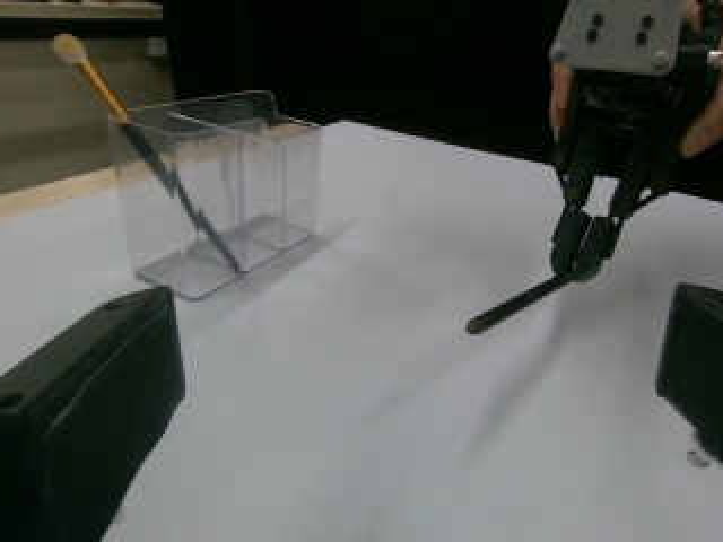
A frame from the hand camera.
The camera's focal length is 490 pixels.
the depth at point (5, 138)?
About 138.4 centimeters.
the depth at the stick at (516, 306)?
About 23.3 centimeters.
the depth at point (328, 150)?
About 59.1 centimeters.
